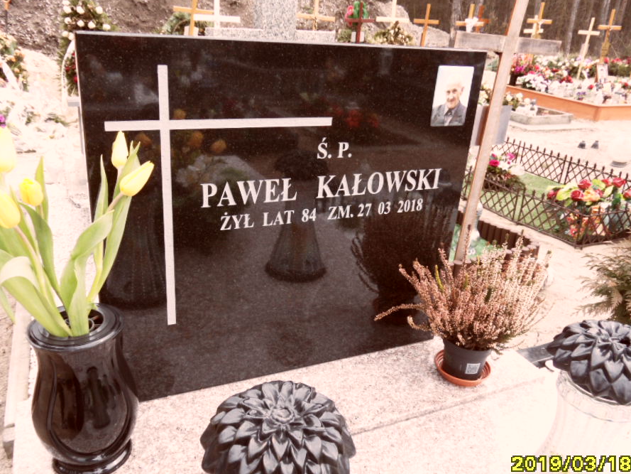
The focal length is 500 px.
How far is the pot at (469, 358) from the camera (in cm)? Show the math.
Endpoints: (443, 342), (490, 353)
Real size ≈ 11.7 cm
Apparent size = √((490 − 443)² + (353 − 342)²) = 48 px
Distance = focal length × real size / apparent size = 500 × 11.7 / 48 = 121.9 cm
